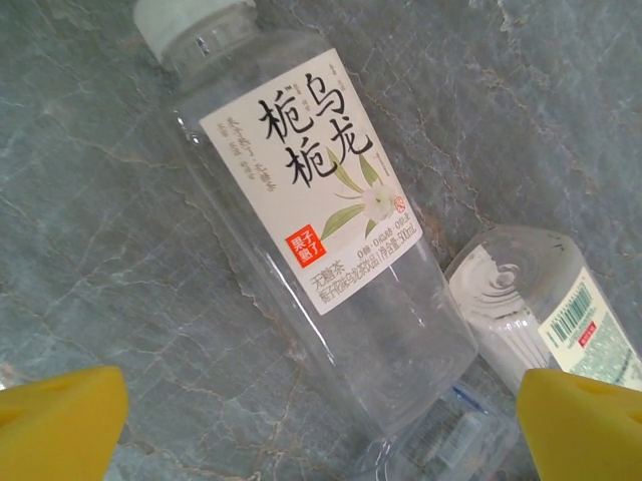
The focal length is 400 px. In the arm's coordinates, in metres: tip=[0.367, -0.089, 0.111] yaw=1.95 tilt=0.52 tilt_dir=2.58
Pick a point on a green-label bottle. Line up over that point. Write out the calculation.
Green-label bottle: pixel (547, 316)
Where the gripper would land: (233, 287)
Offset right in the image ≈ 0.118 m
Offset up in the image ≈ -0.011 m
Image right, in the arm's axes = (cos(yaw), sin(yaw)) = (cos(1.95), sin(1.95)) = (-0.370, 0.929)
Image up, in the arm's axes = (-sin(yaw), cos(yaw)) = (-0.929, -0.370)
Move = offset right × image right + offset up × image up = 0.118 × (-0.370, 0.929) + (-0.011) × (-0.929, -0.370) = (-0.033, 0.114) m
Target = tip + move = (0.367, -0.089) + (-0.033, 0.114) = (0.334, 0.025) m
Distance to move = √((-0.033)² + 0.114²) = 0.119 m
Already lined up (within 0.02 m)? 0.119 ≥ 0.02, so no
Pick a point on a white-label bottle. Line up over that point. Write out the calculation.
White-label bottle: pixel (321, 200)
Where the gripper would land: (233, 287)
Offset right in the image ≈ 0.023 m
Offset up in the image ≈ 0.041 m
Image right, in the arm's axes = (cos(yaw), sin(yaw)) = (cos(1.95), sin(1.95)) = (-0.370, 0.929)
Image up, in the arm's axes = (-sin(yaw), cos(yaw)) = (-0.929, -0.370)
Move = offset right × image right + offset up × image up = 0.023 × (-0.370, 0.929) + 0.041 × (-0.929, -0.370) = (-0.047, 0.006) m
Target = tip + move = (0.367, -0.089) + (-0.047, 0.006) = (0.320, -0.083) m
Distance to move = √((-0.047)² + 0.006²) = 0.047 m
Already lined up (within 0.02 m)? 0.047 ≥ 0.02, so no
